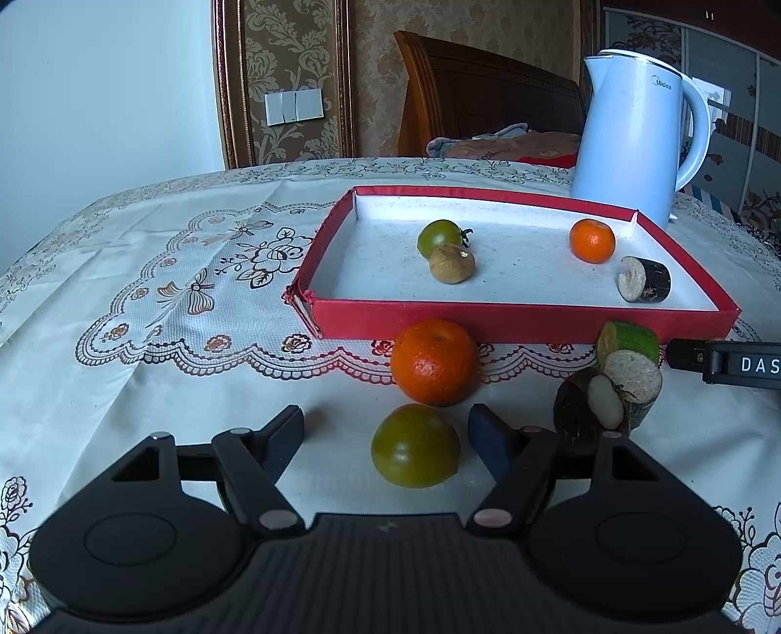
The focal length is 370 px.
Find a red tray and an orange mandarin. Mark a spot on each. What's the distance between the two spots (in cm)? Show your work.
Red tray: pixel (518, 320), depth ~ 19.4 cm
Orange mandarin: pixel (433, 362), depth ~ 16.3 cm
Difference in the image plane ~ 5.5 cm
Depth difference = 19.4 - 16.3 = 3.1 cm
Straight-line distance = sqrt(difference in the image plane**2 + depth difference**2) = sqrt(5.5**2 + 3.1**2) = 6.3 cm
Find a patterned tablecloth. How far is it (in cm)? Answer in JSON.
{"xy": [161, 293], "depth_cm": 26.6}
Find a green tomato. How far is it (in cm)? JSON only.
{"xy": [415, 445], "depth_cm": 13.0}
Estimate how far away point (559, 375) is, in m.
0.190
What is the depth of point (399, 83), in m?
1.100
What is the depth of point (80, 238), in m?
0.402
